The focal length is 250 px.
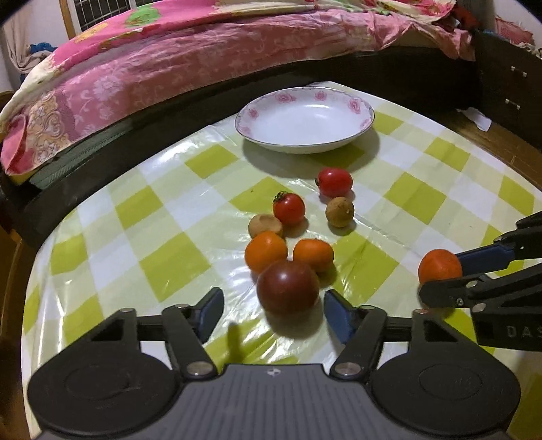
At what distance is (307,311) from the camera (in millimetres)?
161

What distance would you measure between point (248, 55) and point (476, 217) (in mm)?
401

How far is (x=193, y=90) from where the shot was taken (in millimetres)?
327

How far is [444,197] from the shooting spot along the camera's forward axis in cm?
22.0

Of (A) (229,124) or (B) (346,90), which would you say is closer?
(A) (229,124)

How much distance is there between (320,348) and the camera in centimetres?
15.5

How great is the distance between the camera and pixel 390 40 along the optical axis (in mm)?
427

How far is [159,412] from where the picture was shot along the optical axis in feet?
0.135

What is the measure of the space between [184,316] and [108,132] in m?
0.341

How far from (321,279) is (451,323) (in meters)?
0.110

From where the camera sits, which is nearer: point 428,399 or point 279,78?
point 428,399

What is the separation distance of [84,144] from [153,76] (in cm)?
14.3

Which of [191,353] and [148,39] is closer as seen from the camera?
[191,353]

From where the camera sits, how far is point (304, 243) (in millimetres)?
184

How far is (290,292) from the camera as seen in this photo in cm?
15.2

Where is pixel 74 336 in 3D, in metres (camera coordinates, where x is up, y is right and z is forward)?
(-0.095, -0.186, 0.167)

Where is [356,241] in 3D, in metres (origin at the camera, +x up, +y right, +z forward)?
(-0.005, 0.070, 0.206)

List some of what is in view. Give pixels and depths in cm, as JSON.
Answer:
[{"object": "dark tomato", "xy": [288, 286], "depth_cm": 15.3}]
